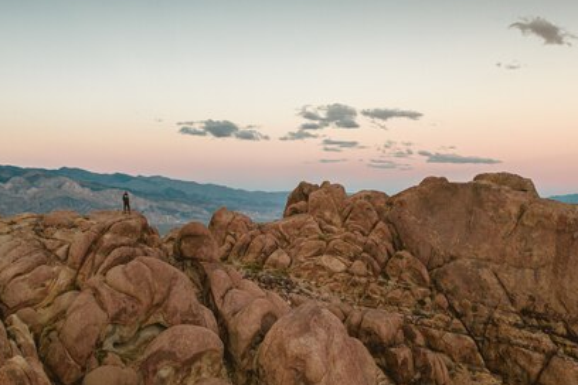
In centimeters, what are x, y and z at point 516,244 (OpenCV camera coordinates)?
(2233, 517, 4318)

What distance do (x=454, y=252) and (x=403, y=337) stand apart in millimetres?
12012

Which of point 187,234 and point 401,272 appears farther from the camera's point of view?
point 401,272

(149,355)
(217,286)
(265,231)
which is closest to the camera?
(149,355)

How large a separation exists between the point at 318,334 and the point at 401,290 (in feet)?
60.1

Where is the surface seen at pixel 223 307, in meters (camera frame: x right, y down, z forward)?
(-5.55, 9.66, 34.75)

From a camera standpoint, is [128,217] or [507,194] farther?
[507,194]

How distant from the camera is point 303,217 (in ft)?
181

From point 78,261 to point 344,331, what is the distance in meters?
21.2

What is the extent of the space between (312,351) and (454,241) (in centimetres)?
2436

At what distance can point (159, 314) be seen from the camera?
31416mm

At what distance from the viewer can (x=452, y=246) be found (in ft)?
151

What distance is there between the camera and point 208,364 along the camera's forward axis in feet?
96.5

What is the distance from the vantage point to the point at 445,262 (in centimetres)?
4600

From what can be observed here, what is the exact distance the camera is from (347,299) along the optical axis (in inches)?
1789

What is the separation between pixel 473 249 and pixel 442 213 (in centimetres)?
529

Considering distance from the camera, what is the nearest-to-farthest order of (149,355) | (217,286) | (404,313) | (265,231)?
(149,355) < (217,286) < (404,313) < (265,231)

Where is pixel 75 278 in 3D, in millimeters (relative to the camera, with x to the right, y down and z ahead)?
(-16593, 6702, 31642)

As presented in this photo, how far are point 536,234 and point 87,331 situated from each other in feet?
134

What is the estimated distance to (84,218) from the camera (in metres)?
42.4

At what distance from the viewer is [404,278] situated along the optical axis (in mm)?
46584

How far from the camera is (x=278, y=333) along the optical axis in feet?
99.4

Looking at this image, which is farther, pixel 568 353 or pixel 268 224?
pixel 268 224
